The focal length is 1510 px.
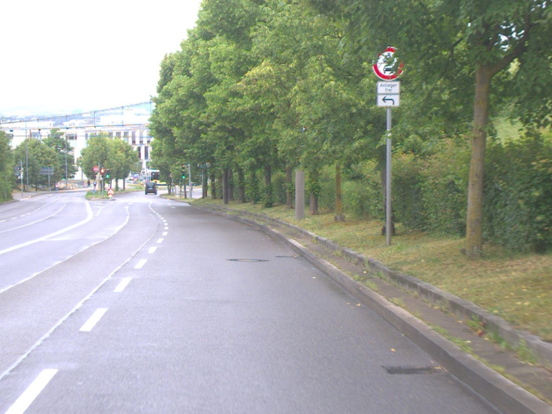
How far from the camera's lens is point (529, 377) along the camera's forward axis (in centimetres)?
1086

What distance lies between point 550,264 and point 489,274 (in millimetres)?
769

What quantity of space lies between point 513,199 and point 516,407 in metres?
11.7

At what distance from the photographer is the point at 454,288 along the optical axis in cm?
1657

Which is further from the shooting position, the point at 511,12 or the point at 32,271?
the point at 32,271

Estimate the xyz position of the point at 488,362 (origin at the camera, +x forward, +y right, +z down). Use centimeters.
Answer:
(1188, 165, 120)

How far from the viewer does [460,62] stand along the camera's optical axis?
2228 centimetres

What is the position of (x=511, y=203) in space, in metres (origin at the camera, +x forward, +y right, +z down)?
(21.54, 3.32, -0.04)

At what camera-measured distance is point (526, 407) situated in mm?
9849

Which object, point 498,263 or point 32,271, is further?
point 32,271

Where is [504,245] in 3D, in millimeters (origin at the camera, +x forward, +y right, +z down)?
(22017, 3305, 552)

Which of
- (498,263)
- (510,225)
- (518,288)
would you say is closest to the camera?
(518,288)

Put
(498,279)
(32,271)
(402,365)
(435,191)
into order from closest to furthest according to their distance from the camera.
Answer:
1. (402,365)
2. (498,279)
3. (32,271)
4. (435,191)

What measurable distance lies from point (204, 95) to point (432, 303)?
52116 millimetres

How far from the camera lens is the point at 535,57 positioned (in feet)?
72.0

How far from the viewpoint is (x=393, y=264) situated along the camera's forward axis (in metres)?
22.3

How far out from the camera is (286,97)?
48091 millimetres

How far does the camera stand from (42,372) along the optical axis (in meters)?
12.2

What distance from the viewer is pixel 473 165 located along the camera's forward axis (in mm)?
25591

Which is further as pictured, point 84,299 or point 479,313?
point 84,299

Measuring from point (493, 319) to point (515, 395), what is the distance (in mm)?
3763

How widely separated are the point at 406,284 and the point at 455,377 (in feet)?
26.6

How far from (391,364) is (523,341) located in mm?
1108
